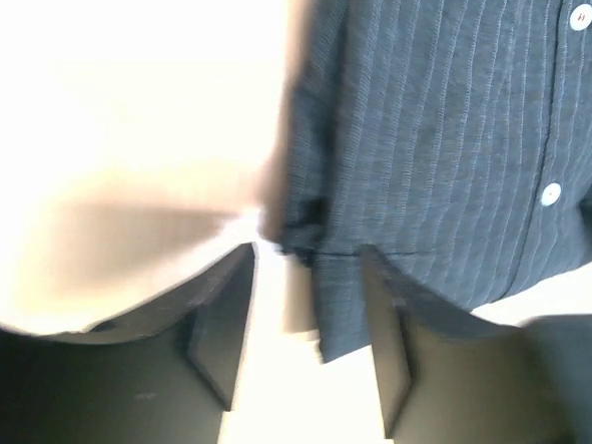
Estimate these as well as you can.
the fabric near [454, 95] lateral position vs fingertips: right by 6 centimeters
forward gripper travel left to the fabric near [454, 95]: 6 centimeters
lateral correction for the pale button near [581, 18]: right by 13 centimeters
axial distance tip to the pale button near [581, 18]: 11 centimeters
